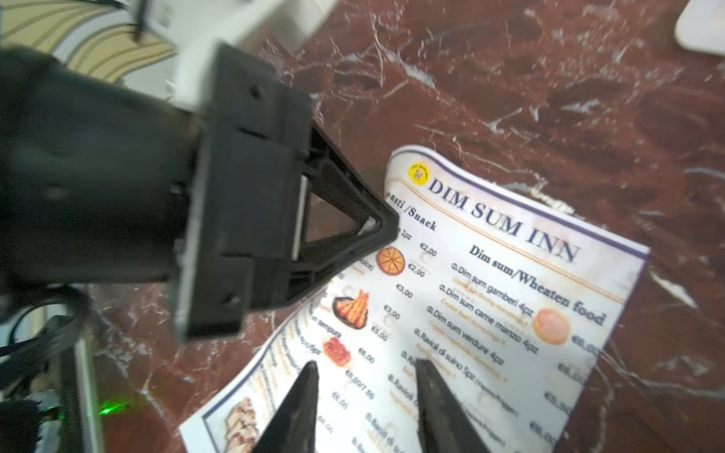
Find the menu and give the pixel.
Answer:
[488, 315]

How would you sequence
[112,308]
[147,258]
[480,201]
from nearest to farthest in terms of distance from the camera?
[147,258] < [480,201] < [112,308]

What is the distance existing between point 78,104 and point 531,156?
0.601 feet

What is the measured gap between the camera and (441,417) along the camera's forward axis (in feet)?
0.23

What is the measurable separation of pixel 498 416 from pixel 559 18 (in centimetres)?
21.9

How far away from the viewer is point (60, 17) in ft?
1.00

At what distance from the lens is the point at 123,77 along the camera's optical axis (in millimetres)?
366

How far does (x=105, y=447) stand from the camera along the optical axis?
20.2 cm

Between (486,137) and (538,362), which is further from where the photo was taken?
(486,137)

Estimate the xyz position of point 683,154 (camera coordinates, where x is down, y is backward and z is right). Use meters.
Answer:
(-0.031, -0.122, 0.148)

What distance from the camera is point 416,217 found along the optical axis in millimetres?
164

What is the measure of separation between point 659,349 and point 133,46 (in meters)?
0.55

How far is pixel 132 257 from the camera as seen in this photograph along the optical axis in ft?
0.24

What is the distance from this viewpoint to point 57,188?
0.06 m

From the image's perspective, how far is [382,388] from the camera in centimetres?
14.1

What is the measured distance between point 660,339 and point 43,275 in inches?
7.84

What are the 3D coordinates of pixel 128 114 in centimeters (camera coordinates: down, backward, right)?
(-2.8, -7.4, -6.3)
